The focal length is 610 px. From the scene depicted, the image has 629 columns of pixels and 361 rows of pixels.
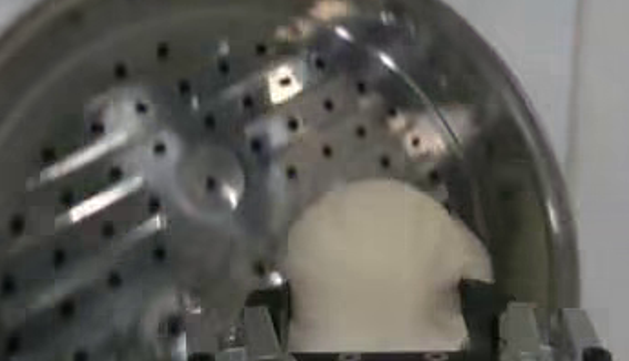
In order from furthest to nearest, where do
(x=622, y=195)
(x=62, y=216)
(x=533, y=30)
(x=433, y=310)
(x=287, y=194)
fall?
(x=533, y=30)
(x=622, y=195)
(x=287, y=194)
(x=62, y=216)
(x=433, y=310)

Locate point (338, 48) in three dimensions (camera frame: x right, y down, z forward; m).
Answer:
(0.014, -0.075, 0.339)

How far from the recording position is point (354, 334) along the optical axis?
0.722 feet

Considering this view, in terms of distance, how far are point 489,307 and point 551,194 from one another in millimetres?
128

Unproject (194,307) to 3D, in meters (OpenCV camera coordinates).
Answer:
(-0.058, 0.062, 0.303)

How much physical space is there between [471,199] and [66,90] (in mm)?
223

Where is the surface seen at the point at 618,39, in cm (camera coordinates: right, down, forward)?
(28.9, -13.4, 54.8)

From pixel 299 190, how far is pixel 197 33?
0.099 meters

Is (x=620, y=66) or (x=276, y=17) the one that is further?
(x=620, y=66)

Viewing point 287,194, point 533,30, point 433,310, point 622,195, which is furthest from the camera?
point 533,30

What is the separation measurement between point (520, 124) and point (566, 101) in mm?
290

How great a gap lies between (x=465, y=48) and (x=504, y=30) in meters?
0.284

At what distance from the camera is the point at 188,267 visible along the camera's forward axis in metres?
0.305

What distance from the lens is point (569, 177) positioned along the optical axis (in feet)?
1.832

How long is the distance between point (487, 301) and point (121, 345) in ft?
0.576

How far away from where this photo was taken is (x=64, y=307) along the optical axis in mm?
286

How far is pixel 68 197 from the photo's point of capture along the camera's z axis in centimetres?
29.3

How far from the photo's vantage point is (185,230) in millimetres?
307

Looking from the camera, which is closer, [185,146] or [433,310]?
[433,310]

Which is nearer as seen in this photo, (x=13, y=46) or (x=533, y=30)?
(x=13, y=46)

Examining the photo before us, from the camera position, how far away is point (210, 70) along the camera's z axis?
1.055 ft

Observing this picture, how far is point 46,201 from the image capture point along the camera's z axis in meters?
0.290

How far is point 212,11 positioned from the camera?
323 millimetres
